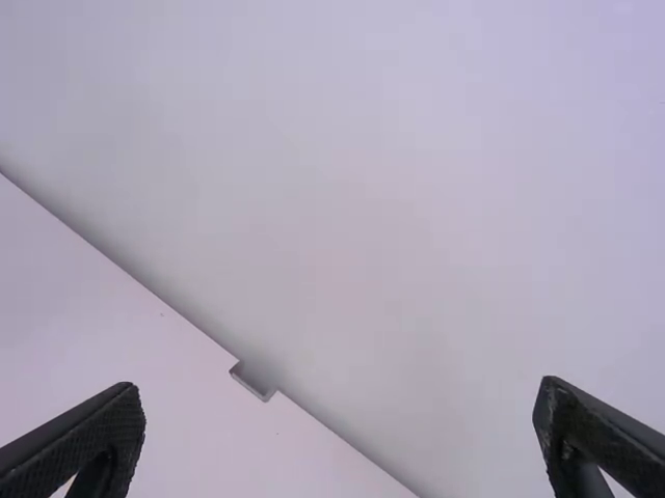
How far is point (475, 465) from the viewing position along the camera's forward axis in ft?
1.636

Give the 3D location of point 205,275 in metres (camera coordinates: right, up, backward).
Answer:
(-0.182, -0.031, -0.577)

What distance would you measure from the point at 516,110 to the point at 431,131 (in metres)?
0.081

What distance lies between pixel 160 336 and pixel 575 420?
1.756 feet

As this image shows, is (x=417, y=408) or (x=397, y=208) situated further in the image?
(x=417, y=408)

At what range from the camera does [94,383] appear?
437mm

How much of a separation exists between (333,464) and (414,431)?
0.110 metres

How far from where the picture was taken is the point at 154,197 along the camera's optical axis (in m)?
0.575

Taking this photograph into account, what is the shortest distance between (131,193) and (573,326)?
0.590 meters

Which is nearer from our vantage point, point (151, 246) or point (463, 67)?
point (463, 67)

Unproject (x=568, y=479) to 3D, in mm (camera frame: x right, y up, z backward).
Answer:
(47, -46, -81)

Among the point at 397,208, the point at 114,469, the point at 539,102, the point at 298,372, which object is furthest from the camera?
the point at 298,372

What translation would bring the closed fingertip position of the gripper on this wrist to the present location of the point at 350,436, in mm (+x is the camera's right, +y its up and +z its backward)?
(22, -215, -461)

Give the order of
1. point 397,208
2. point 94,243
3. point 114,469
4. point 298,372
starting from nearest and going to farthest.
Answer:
point 114,469, point 397,208, point 298,372, point 94,243

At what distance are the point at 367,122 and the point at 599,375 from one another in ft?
1.180

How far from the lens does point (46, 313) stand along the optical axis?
47.7 centimetres

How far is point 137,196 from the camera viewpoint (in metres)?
0.586

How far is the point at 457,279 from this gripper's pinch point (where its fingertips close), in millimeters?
378

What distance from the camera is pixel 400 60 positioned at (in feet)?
1.353

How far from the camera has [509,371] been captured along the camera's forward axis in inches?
17.83

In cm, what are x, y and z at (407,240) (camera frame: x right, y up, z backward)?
(8.3, 1.5, -45.6)

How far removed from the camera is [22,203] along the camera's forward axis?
1.998ft

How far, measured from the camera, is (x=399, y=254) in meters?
0.464

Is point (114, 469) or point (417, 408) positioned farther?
point (417, 408)

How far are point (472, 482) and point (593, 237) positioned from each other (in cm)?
33.5

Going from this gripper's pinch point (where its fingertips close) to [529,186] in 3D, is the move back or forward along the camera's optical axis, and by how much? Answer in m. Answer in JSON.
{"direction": "forward", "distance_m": 0.304}

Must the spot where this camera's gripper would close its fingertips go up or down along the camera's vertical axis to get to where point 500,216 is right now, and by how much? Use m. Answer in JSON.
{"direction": "up", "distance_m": 0.073}
